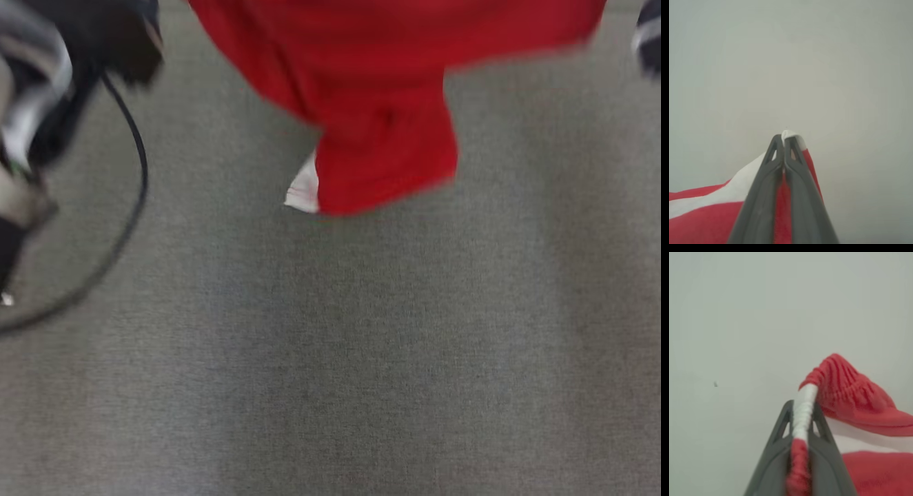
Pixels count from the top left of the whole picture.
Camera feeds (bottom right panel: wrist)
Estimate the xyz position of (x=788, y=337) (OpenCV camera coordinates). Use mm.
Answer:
(-5, -57, 386)

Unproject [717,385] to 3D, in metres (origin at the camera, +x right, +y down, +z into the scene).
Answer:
(-0.110, 0.017, 0.352)

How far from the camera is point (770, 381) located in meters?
0.387

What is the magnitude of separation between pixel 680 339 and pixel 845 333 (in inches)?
10.67

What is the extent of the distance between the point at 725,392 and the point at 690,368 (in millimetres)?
60

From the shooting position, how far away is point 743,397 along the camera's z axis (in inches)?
14.64

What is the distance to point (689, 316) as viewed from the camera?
1.051ft

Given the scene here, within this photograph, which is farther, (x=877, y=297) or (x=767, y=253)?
(x=877, y=297)

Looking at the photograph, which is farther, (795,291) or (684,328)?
(795,291)

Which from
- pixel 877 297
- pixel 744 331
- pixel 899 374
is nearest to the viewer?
pixel 744 331

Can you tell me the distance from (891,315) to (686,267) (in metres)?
0.364

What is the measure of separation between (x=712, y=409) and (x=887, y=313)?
366 millimetres

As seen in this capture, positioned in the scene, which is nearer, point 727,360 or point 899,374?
point 727,360

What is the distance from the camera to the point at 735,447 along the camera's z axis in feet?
1.253

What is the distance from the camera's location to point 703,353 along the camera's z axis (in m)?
0.336

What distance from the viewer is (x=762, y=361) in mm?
375

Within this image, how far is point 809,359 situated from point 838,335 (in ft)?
0.231

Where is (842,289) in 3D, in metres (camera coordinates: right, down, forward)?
(0.086, -0.142, 0.408)

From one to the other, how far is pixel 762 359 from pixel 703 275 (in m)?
0.137

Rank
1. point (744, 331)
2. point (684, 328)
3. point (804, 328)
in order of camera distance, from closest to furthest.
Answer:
point (684, 328)
point (744, 331)
point (804, 328)

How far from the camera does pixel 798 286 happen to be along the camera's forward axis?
0.376 metres

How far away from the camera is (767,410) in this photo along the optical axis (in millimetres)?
395

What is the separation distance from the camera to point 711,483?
376 millimetres
